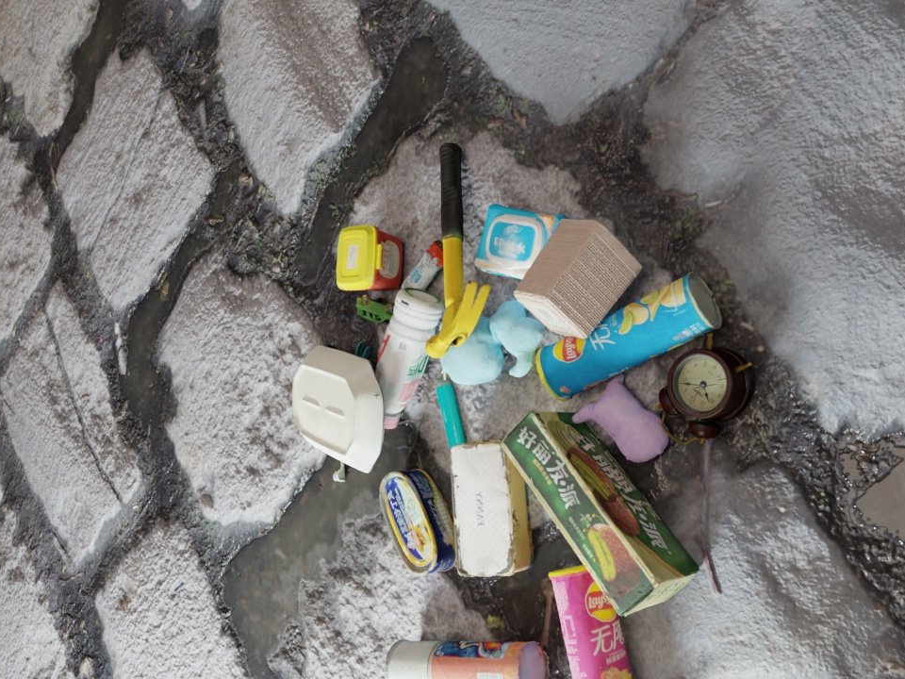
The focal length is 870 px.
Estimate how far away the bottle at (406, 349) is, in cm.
120.1
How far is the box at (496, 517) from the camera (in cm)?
109.5
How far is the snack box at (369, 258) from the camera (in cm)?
124.4
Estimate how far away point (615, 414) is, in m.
0.983
